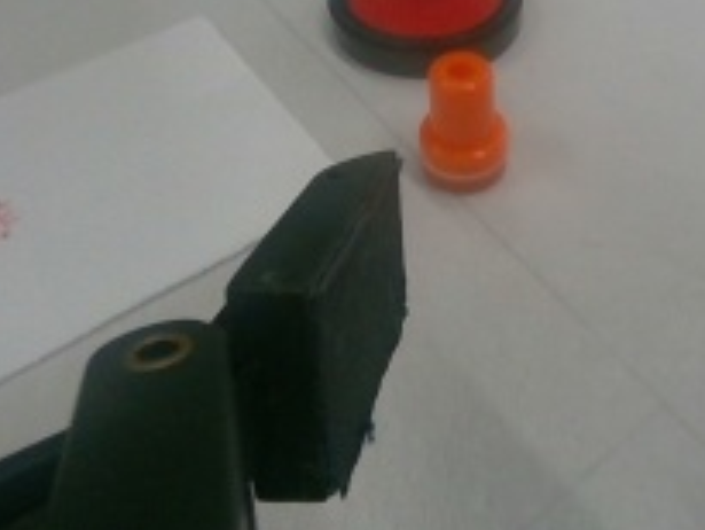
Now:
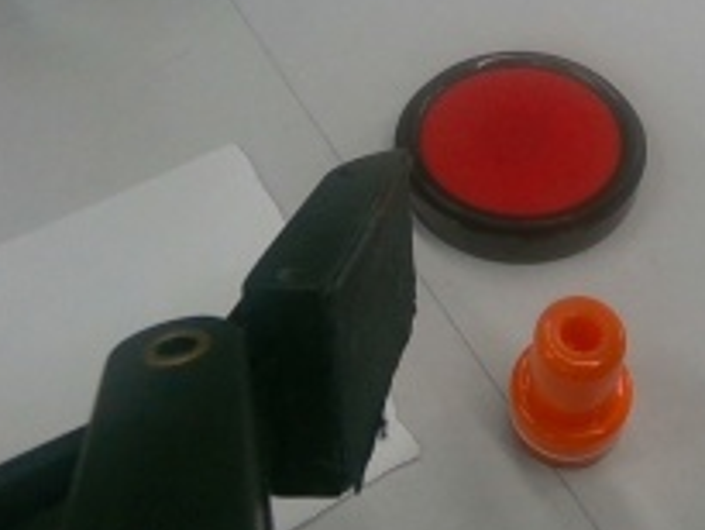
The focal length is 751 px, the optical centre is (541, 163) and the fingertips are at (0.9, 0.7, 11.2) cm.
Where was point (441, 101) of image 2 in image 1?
out of view
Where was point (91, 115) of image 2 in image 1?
[82, 4]
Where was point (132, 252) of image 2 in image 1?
[129, 90]
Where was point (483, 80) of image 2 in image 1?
out of view
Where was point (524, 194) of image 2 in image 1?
[429, 25]
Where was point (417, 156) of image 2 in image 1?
[345, 6]
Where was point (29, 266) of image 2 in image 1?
[47, 102]
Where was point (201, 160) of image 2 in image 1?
[176, 27]
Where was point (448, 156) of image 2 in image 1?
[371, 5]
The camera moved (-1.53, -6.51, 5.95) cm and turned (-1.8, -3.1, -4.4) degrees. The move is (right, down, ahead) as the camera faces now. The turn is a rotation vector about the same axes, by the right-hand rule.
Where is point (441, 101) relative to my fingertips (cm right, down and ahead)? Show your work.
Match in image 1: out of view, so can't triangulate
Depth by eye ≈ 21.5 cm
Right of the camera = (x − centre x) × depth ÷ focal length = (441 − 541) × 21.5 ÷ 751 = -2.9 cm
Down from the camera = (y − centre y) × depth ÷ focal length = (101 − 163) × 21.5 ÷ 751 = -1.8 cm
From the fingertips = (right, down, depth) − fingertips = (-2.9, -1.8, 21.5) − (0.9, 0.7, 11.2) = (-3.8, -2.5, 10.3) cm
Between the fingers? no
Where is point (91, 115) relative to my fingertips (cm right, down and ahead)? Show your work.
Match in image 1: (82, 4)
Lens distortion: small
Without the rotation = (82, 4) rotated by (1.8, 3.1, 4.4) degrees = (147, -48)
Disparity in y = -48 − 115 = -163 px
Pixels from centre = -48 − 163 = -211 px
Depth = (focal length × move down − pixels from centre × move ahead) ÷ disparity = (751 × (-6.51) − (-211) × 5.95) ÷ (-163) = (-4889.01 − (-1255.45)) ÷ (-163) = -3633.56 ÷ (-163) = 22.3 cm
Right of the camera ≈ -13.5 cm
Down from the camera ≈ -1.5 cm
From the fingertips = (right, down, depth) − fingertips = (-13.5, -1.5, 22.3) − (0.9, 0.7, 11.2) = (-14.4, -2.2, 11.1) cm
Between the fingers? no
